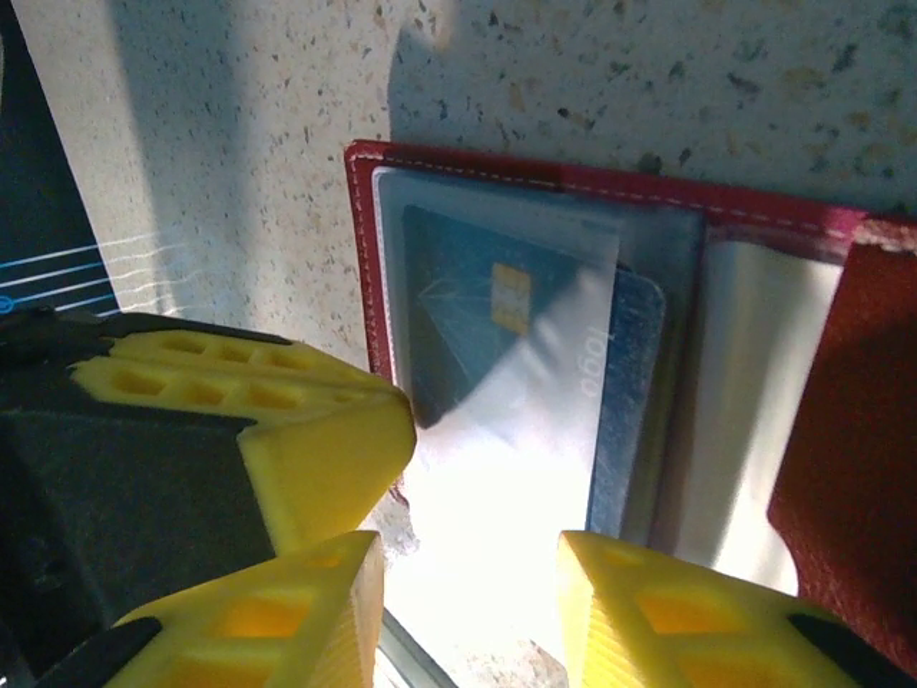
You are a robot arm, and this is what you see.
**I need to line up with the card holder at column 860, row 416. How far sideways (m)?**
right by 0.045 m

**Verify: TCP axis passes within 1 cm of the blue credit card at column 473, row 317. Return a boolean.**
false

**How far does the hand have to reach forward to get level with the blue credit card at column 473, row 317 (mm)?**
roughly 26 mm

